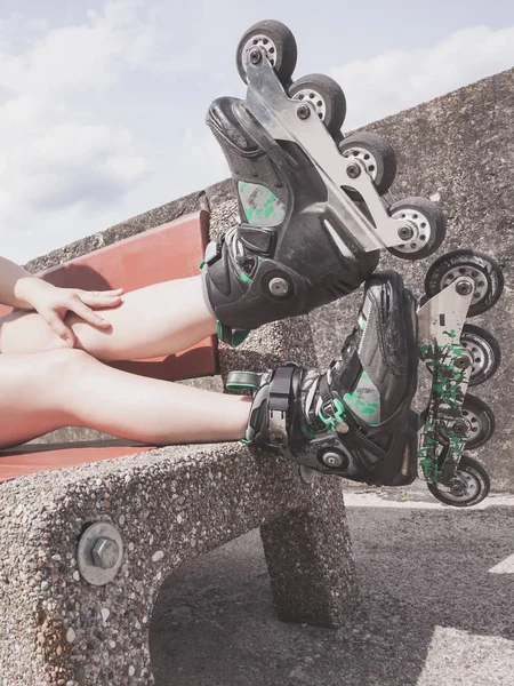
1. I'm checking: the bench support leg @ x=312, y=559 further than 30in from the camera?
Yes.
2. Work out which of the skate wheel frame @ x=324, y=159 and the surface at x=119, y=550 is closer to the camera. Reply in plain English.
Depth-wise, of the skate wheel frame @ x=324, y=159 and the surface at x=119, y=550, the nearer is the surface at x=119, y=550.
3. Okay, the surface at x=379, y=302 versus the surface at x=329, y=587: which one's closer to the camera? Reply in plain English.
Out of the surface at x=379, y=302 and the surface at x=329, y=587, closest to the camera is the surface at x=379, y=302.
